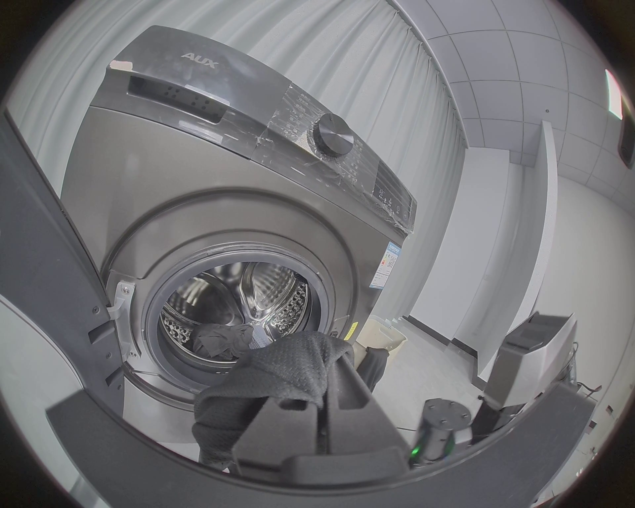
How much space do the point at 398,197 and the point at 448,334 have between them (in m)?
2.43

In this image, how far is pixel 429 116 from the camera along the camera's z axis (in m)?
1.18

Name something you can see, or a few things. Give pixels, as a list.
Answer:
- open round grey door (39, 265)

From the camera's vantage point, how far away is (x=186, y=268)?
0.17 m

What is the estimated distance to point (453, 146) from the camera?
1635 mm

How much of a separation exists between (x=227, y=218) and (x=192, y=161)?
7.4 centimetres

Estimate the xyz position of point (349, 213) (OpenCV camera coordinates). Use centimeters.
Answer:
(5.0, -6.2, 26.6)

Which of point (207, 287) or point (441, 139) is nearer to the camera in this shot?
point (207, 287)

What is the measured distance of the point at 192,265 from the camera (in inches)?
6.83

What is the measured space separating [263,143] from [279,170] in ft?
0.12

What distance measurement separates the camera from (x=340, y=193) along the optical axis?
24.3cm

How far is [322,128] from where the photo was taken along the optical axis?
18.3 centimetres

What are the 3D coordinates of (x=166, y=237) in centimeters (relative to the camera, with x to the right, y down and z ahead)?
(-16.9, -1.7, 15.3)

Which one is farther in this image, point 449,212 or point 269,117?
point 449,212

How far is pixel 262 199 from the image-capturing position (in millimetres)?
198

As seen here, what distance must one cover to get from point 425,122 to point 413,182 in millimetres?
623

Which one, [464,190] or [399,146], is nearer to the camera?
[399,146]

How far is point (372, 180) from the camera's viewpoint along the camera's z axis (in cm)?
26.7
